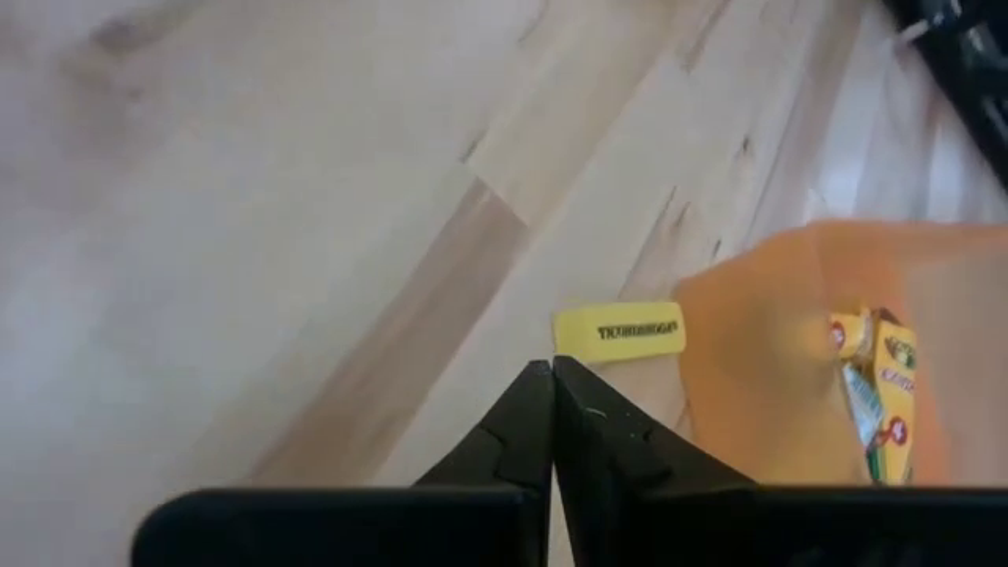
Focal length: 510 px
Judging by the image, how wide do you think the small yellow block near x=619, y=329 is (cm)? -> 2.3 cm
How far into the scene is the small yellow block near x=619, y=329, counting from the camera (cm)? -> 20.8 cm
